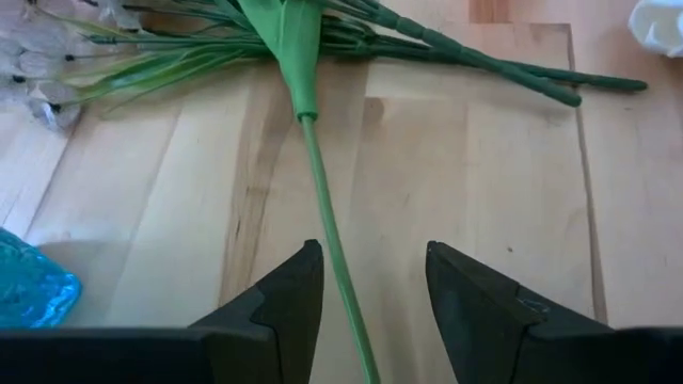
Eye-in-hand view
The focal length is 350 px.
Question: How far must the end effector travel sideways and vertically to aim directly at the blue vase seen at (31, 293) (mm)?
Answer: 115 millimeters left, 15 millimeters down

Question: Where does the thin green stem seen at (327, 229) sit laterally compared with the fingertips (mm)?
Answer: 17 millimeters left

Question: Forward gap along the gripper's pointing direction between gripper tips and the thin green stem seen at (327, 229) (mm)?
Answer: 19 millimeters

